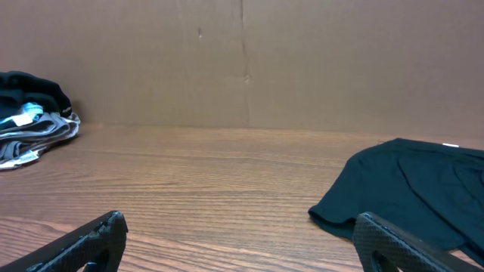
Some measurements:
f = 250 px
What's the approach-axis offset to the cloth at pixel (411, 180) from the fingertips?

about 26.2cm

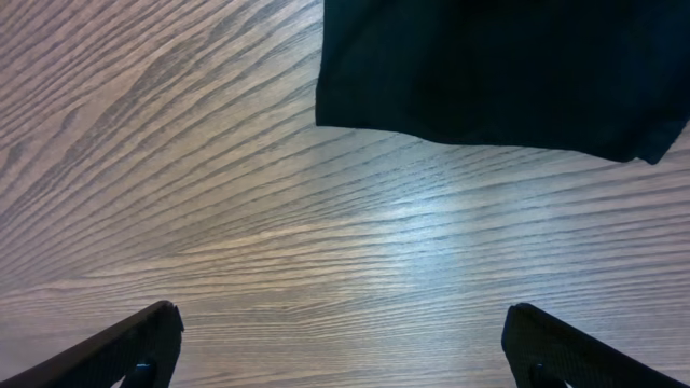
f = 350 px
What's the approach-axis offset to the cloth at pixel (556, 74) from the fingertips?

about 7.0cm

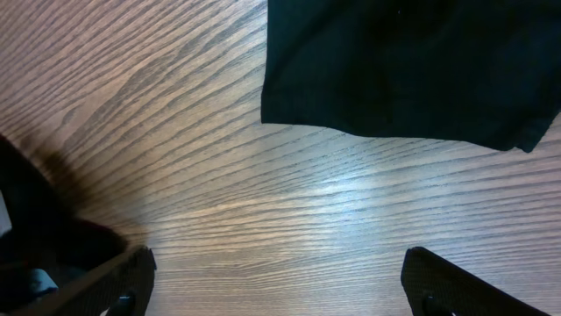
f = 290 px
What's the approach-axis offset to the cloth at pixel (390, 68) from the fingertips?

about 7.6cm

